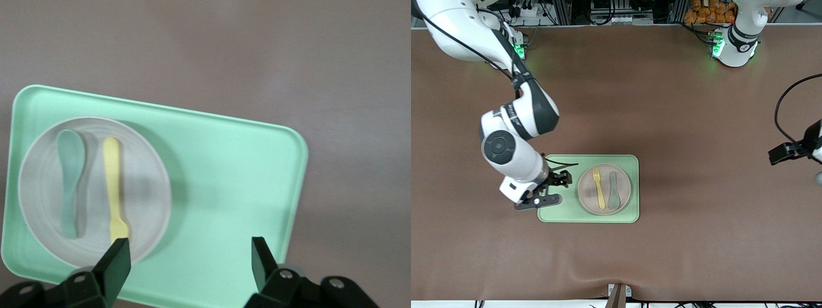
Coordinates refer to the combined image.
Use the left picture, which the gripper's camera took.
With the gripper as reference, the plate located at (39, 193) sits to the left.
With the gripper as reference, the fork located at (113, 186) sits to the left.
